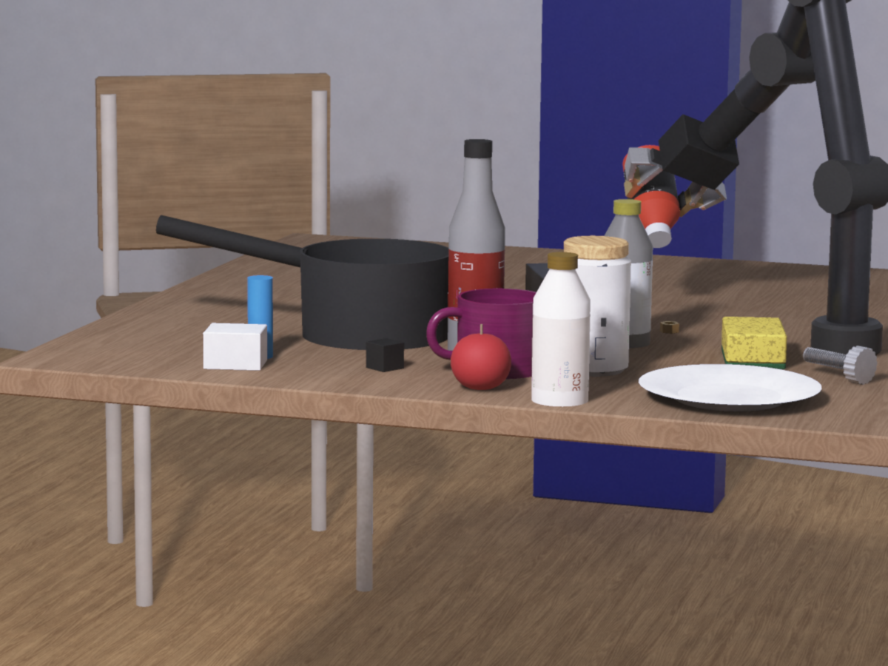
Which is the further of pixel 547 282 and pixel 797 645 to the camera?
pixel 797 645

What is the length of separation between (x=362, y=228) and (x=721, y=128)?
2.822 m

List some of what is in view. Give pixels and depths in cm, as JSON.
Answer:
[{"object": "cylinder", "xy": [261, 305], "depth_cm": 263.9}, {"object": "plate", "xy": [730, 386], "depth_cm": 252.9}]

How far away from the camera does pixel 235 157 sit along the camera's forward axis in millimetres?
4475

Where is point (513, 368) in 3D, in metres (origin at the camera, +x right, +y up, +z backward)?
(0.072, -0.036, -2.569)

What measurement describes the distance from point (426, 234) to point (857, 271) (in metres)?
2.888

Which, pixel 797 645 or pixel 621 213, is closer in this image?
pixel 621 213

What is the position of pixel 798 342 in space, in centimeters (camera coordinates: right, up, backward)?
(39.4, -1.1, -276.5)

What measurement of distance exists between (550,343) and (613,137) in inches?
90.64

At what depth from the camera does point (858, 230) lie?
2671mm

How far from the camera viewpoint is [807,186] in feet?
16.557

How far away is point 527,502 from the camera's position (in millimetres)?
4856

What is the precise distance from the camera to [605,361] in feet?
8.460

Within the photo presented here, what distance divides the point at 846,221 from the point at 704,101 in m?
1.994

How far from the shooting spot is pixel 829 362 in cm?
258.5

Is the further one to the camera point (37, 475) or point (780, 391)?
point (37, 475)

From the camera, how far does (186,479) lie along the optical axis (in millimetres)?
4997

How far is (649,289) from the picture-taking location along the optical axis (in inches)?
107.45
